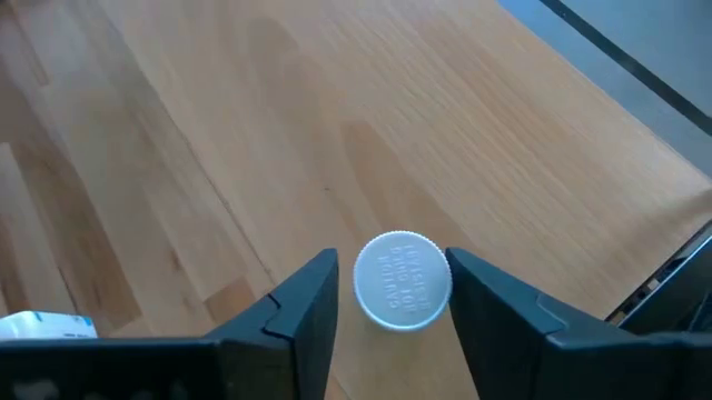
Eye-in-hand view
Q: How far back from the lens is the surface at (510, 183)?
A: ~17.3 centimeters
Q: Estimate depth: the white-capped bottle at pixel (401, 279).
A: ~9.7 centimeters
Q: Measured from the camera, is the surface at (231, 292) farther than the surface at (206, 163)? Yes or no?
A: yes
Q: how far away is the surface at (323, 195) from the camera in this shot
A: ~17.1 centimeters
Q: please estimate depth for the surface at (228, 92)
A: ~19.2 centimeters
